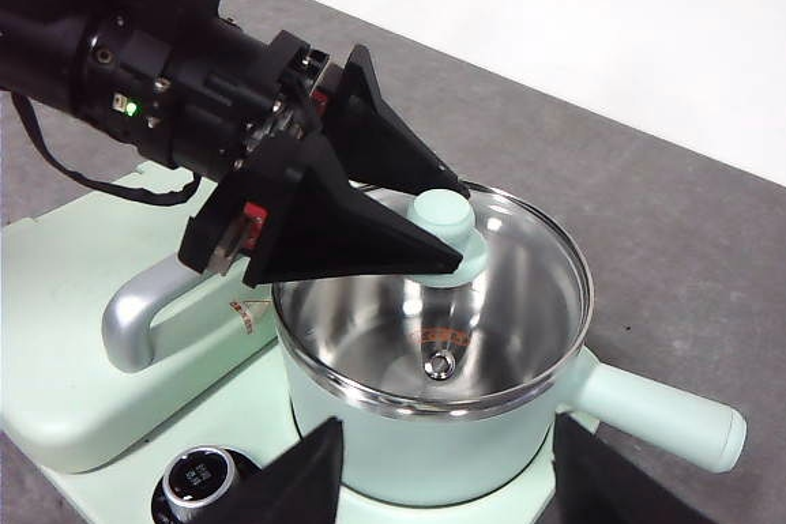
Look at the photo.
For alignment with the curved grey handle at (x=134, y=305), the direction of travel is left.
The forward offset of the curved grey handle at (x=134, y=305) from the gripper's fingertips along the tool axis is 0.18 m.
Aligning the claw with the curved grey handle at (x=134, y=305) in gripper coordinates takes 0.16 m left and 0.05 m down.
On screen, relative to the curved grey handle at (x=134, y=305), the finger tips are lower.
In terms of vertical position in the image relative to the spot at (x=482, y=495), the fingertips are further up.
